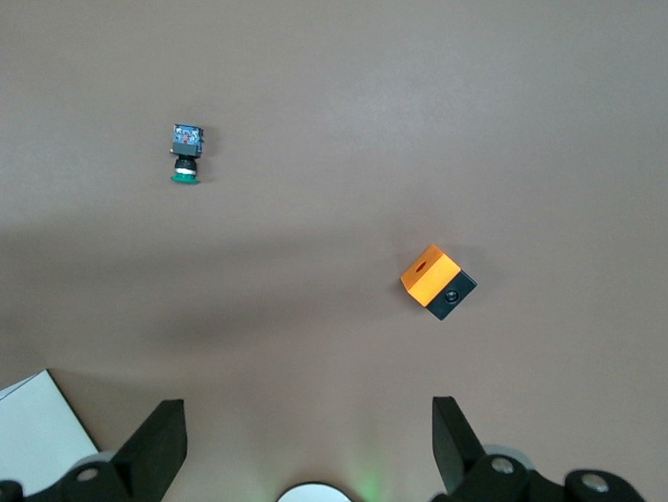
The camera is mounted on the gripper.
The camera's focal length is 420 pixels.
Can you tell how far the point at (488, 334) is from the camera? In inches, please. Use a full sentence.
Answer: Along the camera's viewing axis, the point at (488, 334) is 26.0 inches out.
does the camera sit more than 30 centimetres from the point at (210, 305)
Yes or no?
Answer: yes
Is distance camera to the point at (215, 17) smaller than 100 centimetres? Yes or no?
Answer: yes
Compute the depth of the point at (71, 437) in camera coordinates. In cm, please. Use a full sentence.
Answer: Relative to the camera, the point at (71, 437) sits at a depth of 66.7 centimetres.
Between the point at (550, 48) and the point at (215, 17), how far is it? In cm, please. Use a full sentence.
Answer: From the point at (215, 17) to the point at (550, 48) it is 46.2 centimetres.
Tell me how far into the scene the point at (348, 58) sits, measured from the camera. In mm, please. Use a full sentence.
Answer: The point at (348, 58) sits 580 millimetres from the camera.
